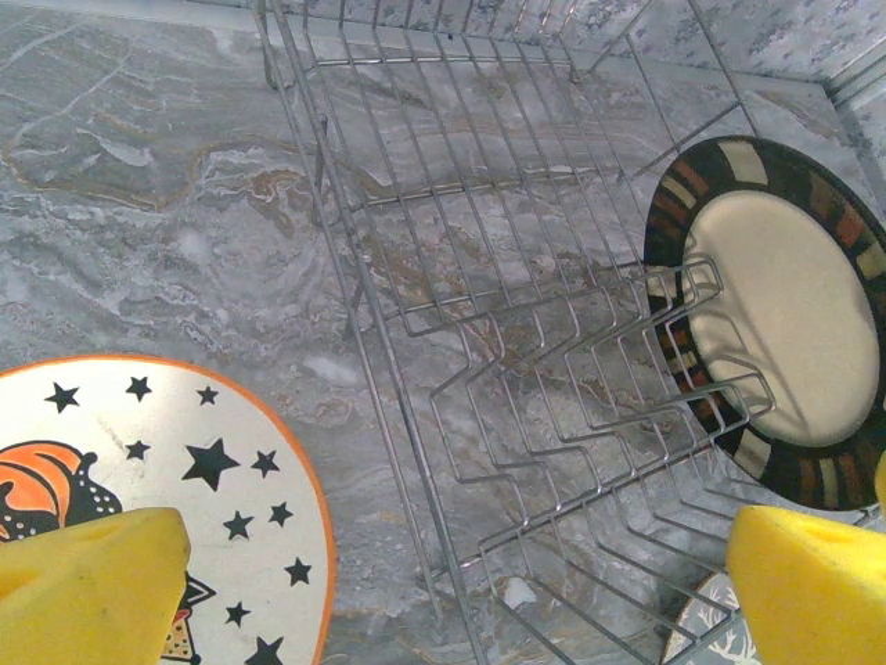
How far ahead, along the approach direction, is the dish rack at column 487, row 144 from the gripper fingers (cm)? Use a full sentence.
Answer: Along the gripper's pointing direction, the dish rack at column 487, row 144 lies ahead of the fingertips by 39.2 centimetres.
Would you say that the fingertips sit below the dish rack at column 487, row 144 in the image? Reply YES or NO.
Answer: YES.
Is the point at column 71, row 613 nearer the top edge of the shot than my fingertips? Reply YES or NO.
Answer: NO.
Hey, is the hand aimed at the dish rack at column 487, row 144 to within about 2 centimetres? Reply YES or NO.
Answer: NO
